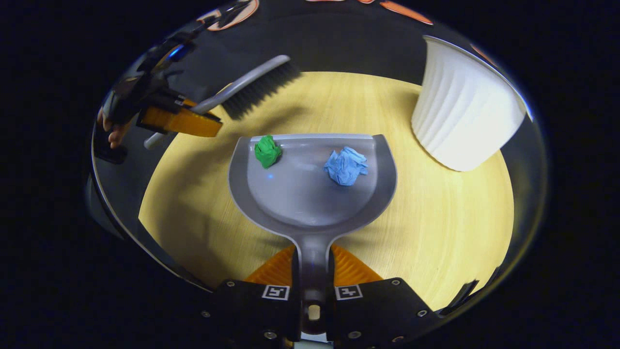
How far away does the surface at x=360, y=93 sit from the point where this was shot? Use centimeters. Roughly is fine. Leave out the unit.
30

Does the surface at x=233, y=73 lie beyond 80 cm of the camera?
No.

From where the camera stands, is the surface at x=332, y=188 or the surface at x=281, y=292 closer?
surface at x=281, y=292

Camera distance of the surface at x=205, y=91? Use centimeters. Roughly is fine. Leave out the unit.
40

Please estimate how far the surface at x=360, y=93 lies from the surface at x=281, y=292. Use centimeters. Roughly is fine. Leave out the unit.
40

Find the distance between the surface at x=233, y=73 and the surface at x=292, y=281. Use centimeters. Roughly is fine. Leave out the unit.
68

